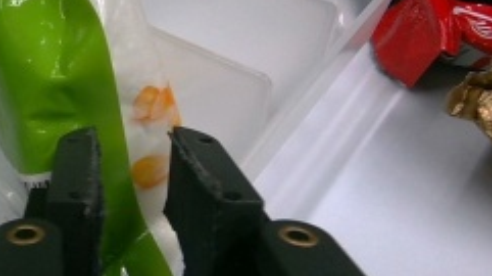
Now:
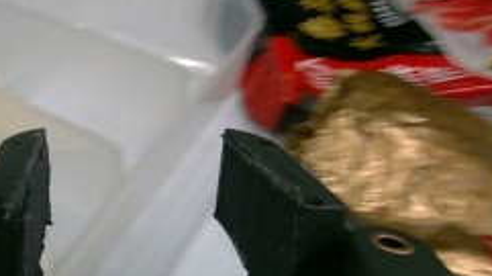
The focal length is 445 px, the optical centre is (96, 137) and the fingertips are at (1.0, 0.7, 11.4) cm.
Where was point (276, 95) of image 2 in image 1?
[428, 43]
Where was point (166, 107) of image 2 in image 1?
[311, 43]
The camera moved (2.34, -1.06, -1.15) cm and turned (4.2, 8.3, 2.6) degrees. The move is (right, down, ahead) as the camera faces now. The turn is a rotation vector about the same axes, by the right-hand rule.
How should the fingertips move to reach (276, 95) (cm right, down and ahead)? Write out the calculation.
Same point in image 1: (428, 43)
Lens distortion: small
With the camera's turn undone = (428, 43) rotated by (-4.2, -8.3, -2.6) degrees = (330, 71)
Disparity in x = 330 - 276 = 54 px
Pixels from centre = 330 - 96 = 234 px
Depth = (focal length · move right - pixels from centre · move ahead) / disparity = (445 · 2.34 - 234 · (-1.15)) / 54 = (1041.3 - (-269.1)) / 54 = 1310.4 / 54 = 24.3 cm
Right of the camera = (x - centre x) · depth / focal length = (276 - 96) · 24.3 / 445 = 9.8 cm
Down from the camera = (y - centre y) · depth / focal length = (95 - 137) · 24.3 / 445 = -2.3 cm
Offset = (right, down, depth) - fingertips = (9.8, -2.3, 24.3) - (1.0, 0.7, 11.4) = (8.8, -3.0, 12.9) cm
Between the fingers? no
